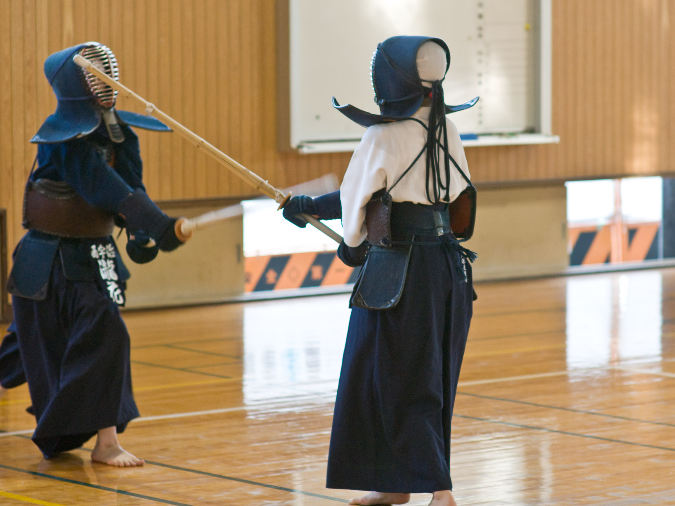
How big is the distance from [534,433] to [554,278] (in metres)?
10.6

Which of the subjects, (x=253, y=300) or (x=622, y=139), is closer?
(x=253, y=300)

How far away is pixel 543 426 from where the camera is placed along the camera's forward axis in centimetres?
921

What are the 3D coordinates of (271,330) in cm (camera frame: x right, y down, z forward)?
(-42, 50, 1456)

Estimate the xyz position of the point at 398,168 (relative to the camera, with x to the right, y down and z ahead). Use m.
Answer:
(0.18, -0.25, 6.64)

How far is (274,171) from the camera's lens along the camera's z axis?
17015mm

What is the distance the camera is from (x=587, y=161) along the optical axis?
65.5ft

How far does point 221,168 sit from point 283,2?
1.32m

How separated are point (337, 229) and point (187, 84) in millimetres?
3140

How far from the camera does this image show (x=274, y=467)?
8.03 metres

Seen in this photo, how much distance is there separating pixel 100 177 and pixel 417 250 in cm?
150

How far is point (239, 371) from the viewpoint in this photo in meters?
11.9

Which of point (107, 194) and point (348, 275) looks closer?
point (107, 194)

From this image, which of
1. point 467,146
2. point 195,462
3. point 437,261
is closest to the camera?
point 437,261

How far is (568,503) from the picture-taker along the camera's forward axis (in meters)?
7.08

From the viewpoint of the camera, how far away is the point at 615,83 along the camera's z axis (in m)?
20.0

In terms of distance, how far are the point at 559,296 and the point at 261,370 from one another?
5911 mm

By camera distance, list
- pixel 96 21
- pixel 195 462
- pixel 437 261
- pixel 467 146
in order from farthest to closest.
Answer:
pixel 467 146 → pixel 96 21 → pixel 195 462 → pixel 437 261

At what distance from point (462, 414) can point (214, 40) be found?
711 centimetres

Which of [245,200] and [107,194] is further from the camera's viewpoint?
[245,200]

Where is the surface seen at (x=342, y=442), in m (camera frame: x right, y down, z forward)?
(0.02, 0.57, 6.73)

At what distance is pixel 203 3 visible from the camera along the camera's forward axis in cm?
1616

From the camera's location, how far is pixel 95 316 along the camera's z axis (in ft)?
26.0
